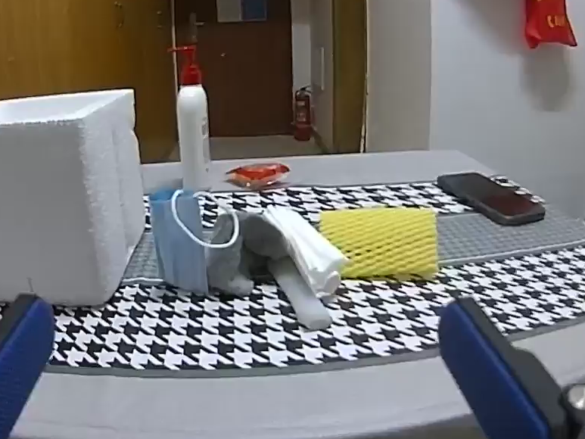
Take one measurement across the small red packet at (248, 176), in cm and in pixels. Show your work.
Actual size ≈ 8.7 cm
Edge pixels: (226, 176), (286, 176)
Size in pixels = 286 − 226 = 60 px
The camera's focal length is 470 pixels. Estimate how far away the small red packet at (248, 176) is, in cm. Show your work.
Depth = focal length × actual size / size in pixels = 470 × 8.7 / 60 = 68.1 cm
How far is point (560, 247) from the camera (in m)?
0.414
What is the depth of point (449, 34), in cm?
144.8
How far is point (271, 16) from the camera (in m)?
3.972
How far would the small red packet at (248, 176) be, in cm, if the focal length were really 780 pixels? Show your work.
Depth = focal length × actual size / size in pixels = 780 × 8.7 / 60 = 113.1 cm
